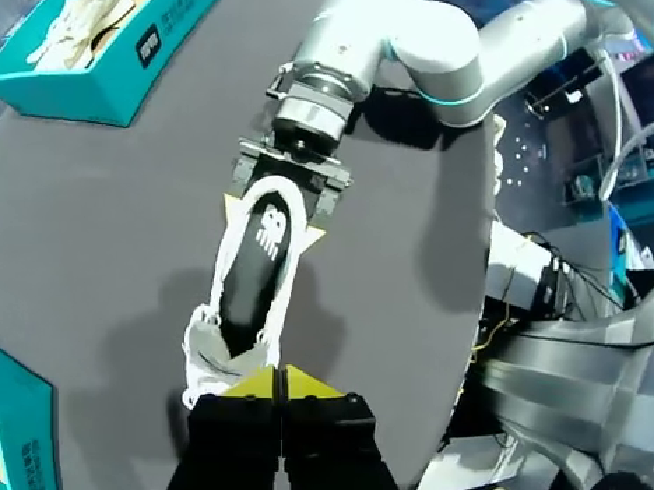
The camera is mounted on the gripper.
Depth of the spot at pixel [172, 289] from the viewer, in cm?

33.0 cm

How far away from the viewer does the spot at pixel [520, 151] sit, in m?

1.572 m

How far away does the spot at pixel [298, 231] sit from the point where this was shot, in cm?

28.5 cm

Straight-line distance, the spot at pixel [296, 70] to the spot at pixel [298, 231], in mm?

184 mm

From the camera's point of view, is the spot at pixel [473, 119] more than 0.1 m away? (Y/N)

Y

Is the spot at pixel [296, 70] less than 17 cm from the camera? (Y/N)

N

